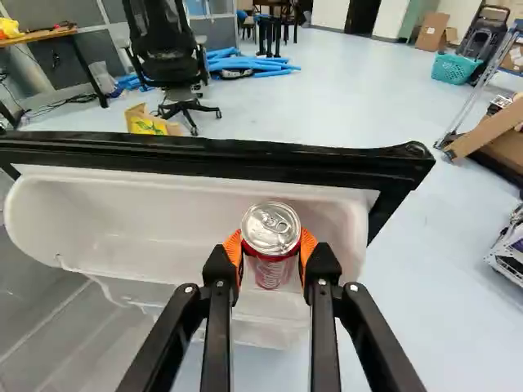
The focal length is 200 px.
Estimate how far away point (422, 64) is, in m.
3.558
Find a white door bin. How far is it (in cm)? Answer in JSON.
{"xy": [140, 233], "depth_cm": 29.2}
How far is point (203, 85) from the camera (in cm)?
259.9
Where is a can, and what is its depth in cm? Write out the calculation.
Location: (271, 226)
Edge pixels: (243, 245), (299, 245)
Apparent span = 299 - 243 = 56 px
True span ≈ 4.9 cm
Depth = focal length * true span / apparent span = 200 * 4.9 / 56 = 17.5 cm
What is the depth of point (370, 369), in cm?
9.3
